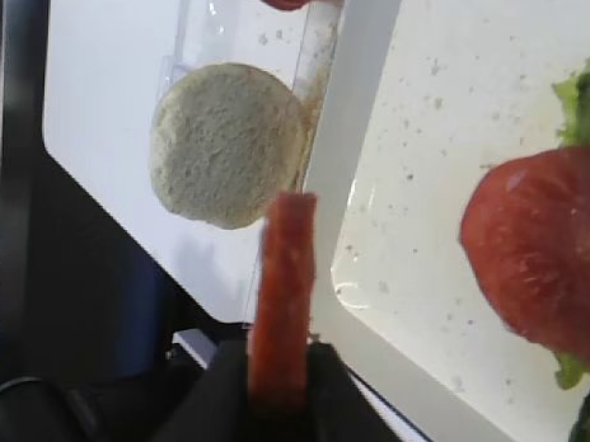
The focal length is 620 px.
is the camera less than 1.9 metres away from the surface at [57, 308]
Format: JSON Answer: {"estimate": true}
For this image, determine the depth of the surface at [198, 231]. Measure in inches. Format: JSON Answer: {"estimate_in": 17.1}
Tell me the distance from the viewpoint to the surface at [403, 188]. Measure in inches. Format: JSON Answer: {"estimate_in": 11.1}
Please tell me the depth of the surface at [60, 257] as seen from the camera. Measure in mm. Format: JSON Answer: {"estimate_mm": 771}
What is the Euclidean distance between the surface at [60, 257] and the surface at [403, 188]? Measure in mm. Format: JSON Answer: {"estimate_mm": 599}
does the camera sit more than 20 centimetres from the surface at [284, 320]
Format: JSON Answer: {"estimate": false}
